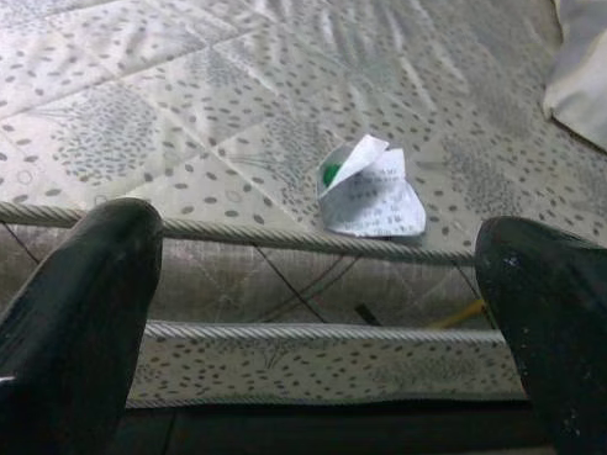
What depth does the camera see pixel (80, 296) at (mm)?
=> 66 mm
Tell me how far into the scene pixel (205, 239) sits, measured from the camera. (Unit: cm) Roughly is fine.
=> 32 cm
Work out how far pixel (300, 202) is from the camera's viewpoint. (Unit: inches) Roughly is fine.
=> 14 in
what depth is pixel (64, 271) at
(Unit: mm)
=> 69 mm
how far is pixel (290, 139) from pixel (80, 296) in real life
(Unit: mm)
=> 341 mm
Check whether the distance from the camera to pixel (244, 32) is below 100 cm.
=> yes
